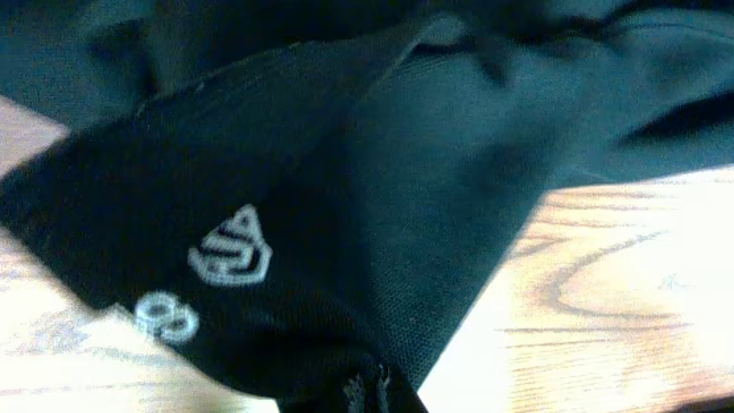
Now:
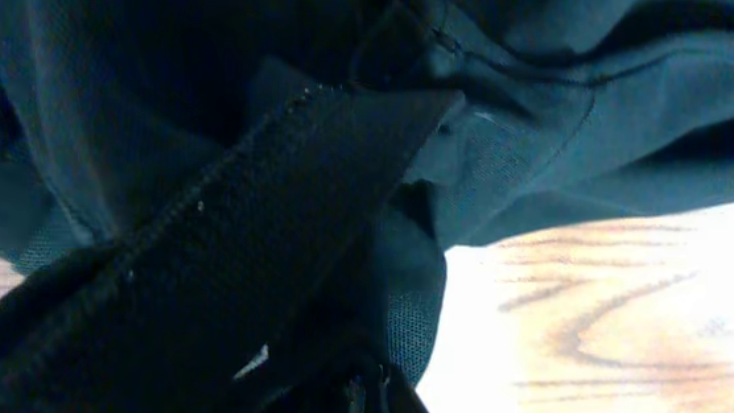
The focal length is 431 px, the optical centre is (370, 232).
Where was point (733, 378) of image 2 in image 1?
[688, 327]
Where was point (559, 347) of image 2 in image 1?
[542, 297]
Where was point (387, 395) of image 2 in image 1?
on the gripper
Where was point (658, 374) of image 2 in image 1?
[625, 323]
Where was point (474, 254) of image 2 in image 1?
hidden
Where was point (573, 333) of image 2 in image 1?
[554, 285]
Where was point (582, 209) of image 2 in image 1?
[564, 175]
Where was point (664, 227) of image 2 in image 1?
[632, 193]
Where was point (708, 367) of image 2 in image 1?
[667, 318]
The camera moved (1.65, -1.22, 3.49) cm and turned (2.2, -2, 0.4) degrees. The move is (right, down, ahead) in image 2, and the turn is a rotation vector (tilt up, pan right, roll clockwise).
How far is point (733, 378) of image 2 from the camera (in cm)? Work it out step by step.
Match in image 1: (688, 327)
Lens distortion: small
Corrected for the turn = (688, 327) rotated by (-2.2, 2, -0.4) degrees = (716, 345)
Disparity in y = 345 - 378 = -33 px
Pixels from centre = 345 - 232 = 113 px
Depth = (focal length * move down - pixels from centre * move ahead) / disparity = (431 * (-1.22) - 113 * 3.49) / (-33) = (-525.82 - 394.37) / (-33) = -920.19 / (-33) = 27.9 cm
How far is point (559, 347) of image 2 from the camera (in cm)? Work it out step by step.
Match in image 1: (542, 297)
Lens distortion: small
Corrected for the turn = (542, 297) rotated by (-2.2, 2, -0.4) degrees = (561, 314)
Disparity in y = 314 - 347 = -33 px
Pixels from centre = 314 - 232 = 82 px
Depth = (focal length * move down - pixels from centre * move ahead) / disparity = (431 * (-1.22) - 82 * 3.49) / (-33) = (-525.82 - 286.18) / (-33) = -812 / (-33) = 24.6 cm
